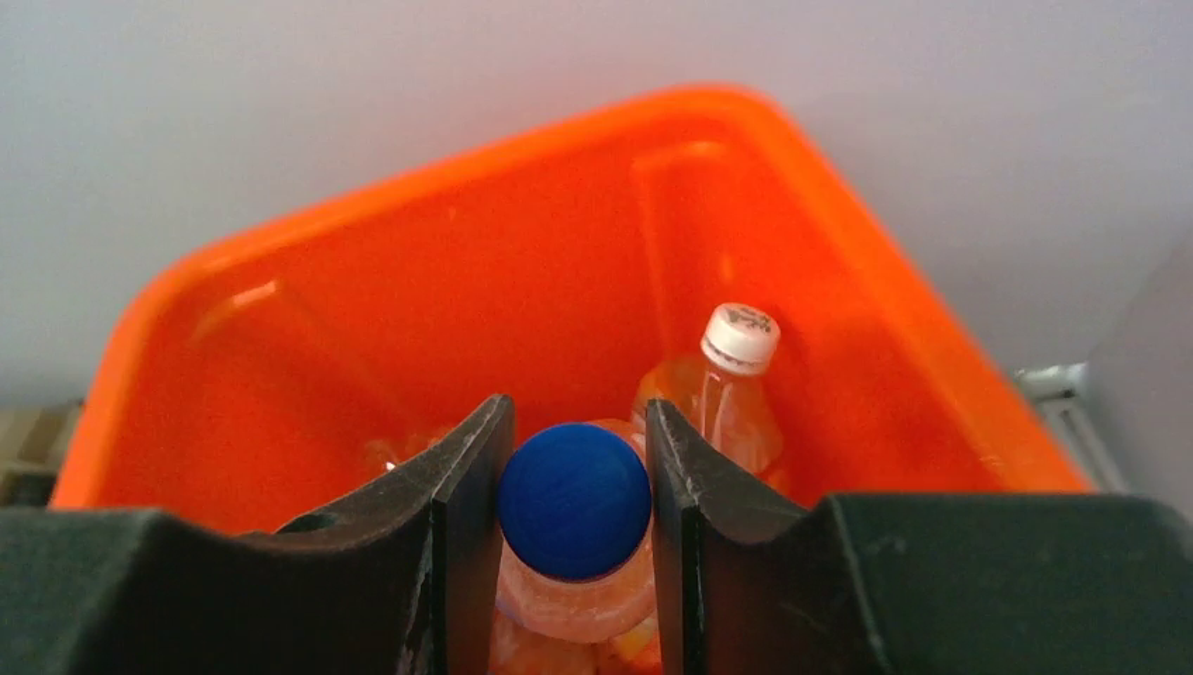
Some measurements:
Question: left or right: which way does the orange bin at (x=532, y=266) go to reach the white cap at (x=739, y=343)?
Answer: Right.

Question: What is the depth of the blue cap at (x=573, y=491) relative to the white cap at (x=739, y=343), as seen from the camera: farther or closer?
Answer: Closer.

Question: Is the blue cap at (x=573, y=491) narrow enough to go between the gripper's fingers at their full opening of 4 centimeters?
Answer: Yes.

